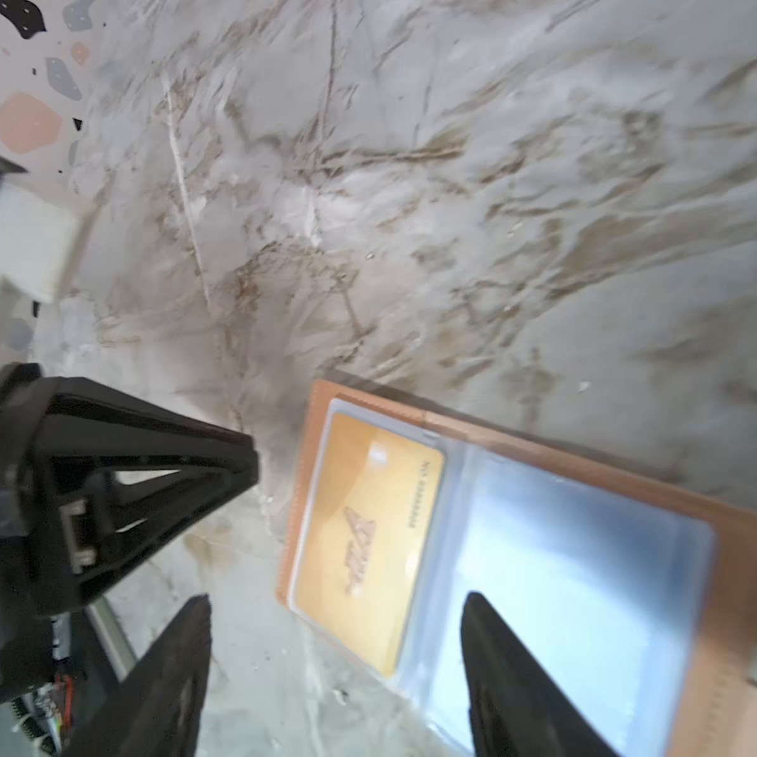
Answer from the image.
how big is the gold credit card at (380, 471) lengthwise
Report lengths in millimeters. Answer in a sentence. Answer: From one end to the other, the gold credit card at (380, 471) is roughly 87 millimeters.
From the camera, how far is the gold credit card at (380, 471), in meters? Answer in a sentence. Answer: Seen from the camera, the gold credit card at (380, 471) lies at a depth of 0.175 meters.
